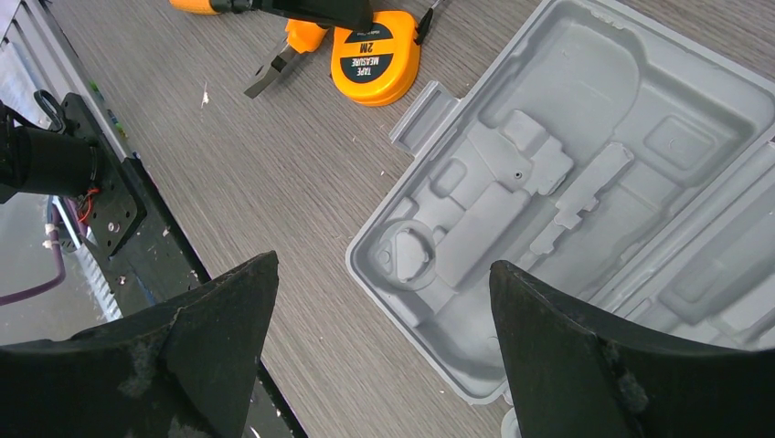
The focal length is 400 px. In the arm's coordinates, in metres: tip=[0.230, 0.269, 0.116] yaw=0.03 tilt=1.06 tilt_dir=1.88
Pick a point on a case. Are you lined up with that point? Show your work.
Case: at (590, 173)
Going straight down, the gripper lands at: (451, 265)
Error right in the picture: about 0.074 m
Error up in the picture: about 0.046 m
Picture right, in the arm's axes = (cos(yaw), sin(yaw)) = (cos(0.03), sin(0.03)) = (1.000, 0.030)
Picture up, in the arm's axes = (-sin(yaw), cos(yaw)) = (-0.030, 1.000)
Move = error right * picture right + error up * picture up = 0.074 * (1.000, 0.030) + 0.046 * (-0.030, 1.000) = (0.073, 0.048) m
Goal = tip + move = (0.230, 0.269) + (0.073, 0.048) = (0.303, 0.317) m
Length of the move = sqrt(0.073^2 + 0.048^2) = 0.087 m
Lined up (within 0.02 m)? 0.087 >= 0.02, so no
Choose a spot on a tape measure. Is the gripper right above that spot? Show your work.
Tape measure: at (375, 57)
Going straight down, the gripper lands at: (451, 265)
Error right in the picture: about -0.045 m
Error up in the picture: about 0.132 m
Picture right, in the arm's axes = (cos(yaw), sin(yaw)) = (cos(0.03), sin(0.03)) = (1.000, 0.030)
Picture up, in the arm's axes = (-sin(yaw), cos(yaw)) = (-0.030, 1.000)
Move = error right * picture right + error up * picture up = -0.045 * (1.000, 0.030) + 0.132 * (-0.030, 1.000) = (-0.049, 0.131) m
Goal = tip + move = (0.230, 0.269) + (-0.049, 0.131) = (0.181, 0.400) m
Length of the move = sqrt((-0.049)^2 + 0.131^2) = 0.140 m
Lined up (within 0.02 m)? 0.140 >= 0.02, so no
